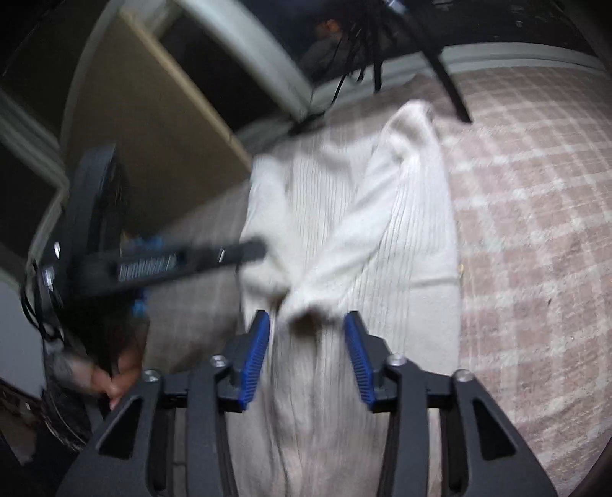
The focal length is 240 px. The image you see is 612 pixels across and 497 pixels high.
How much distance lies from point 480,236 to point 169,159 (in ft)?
1.61

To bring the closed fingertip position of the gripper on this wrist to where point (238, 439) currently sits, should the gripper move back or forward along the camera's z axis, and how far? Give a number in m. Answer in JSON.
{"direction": "forward", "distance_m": 0.036}

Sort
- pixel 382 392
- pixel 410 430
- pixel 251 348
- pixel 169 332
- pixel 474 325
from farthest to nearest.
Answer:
pixel 169 332
pixel 474 325
pixel 251 348
pixel 382 392
pixel 410 430

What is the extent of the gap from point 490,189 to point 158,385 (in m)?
0.25

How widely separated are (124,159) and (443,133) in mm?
604

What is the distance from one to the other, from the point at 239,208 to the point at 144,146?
0.27 metres

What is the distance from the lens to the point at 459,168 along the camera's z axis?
0.575 ft

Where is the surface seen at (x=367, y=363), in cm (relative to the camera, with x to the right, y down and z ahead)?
(2.2, 4.1, 7.9)

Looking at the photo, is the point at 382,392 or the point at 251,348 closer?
the point at 382,392

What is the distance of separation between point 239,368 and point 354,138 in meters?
0.29

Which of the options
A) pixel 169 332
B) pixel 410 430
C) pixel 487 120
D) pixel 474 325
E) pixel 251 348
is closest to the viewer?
pixel 410 430

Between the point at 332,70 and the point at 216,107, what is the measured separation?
0.25 m

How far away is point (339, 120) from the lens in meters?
0.32

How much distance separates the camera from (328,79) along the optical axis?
0.36 m

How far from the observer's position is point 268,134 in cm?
41.7

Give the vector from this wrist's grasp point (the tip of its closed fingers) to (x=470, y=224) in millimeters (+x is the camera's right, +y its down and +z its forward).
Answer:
(125, -58, 19)

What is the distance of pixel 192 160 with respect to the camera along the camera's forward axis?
0.37 metres

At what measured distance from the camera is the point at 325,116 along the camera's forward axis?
344 mm

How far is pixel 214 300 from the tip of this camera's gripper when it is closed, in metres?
0.19

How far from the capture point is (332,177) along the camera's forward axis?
0.25 metres

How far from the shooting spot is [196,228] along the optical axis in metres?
0.41

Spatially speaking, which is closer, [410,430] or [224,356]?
[410,430]

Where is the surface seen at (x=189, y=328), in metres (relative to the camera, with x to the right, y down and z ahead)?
(-0.161, 0.105, 0.285)

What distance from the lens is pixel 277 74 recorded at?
0.33 m

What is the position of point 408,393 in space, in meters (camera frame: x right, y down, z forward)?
(0.032, 0.044, 0.059)

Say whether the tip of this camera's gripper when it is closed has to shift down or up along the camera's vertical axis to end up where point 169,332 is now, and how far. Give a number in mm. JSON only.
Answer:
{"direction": "down", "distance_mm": 90}

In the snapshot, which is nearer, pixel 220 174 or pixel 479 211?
pixel 479 211
